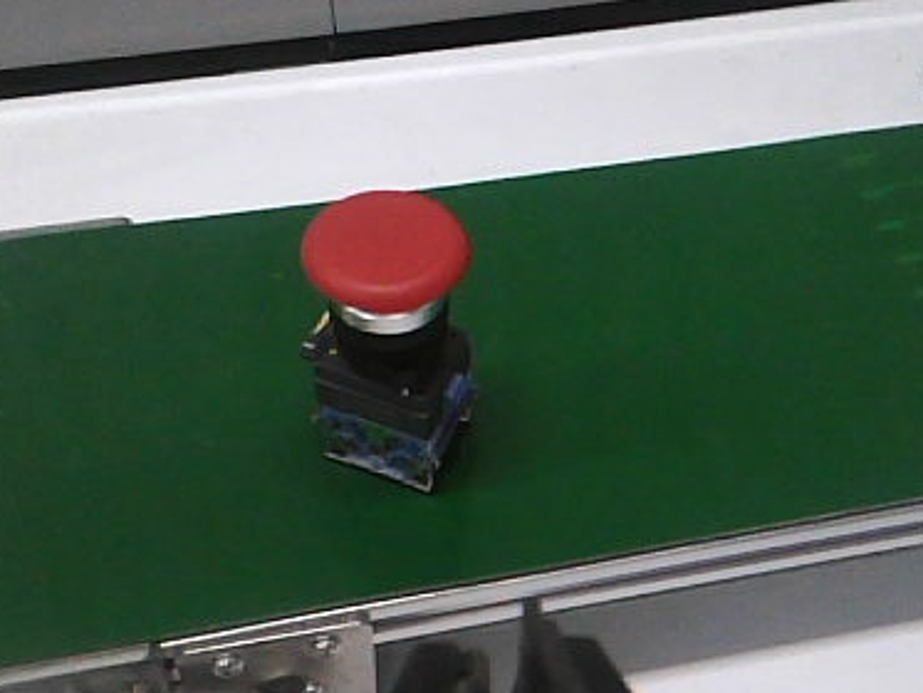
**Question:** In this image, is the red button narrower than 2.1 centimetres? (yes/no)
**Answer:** no

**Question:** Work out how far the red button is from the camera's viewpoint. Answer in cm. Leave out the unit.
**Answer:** 27.5

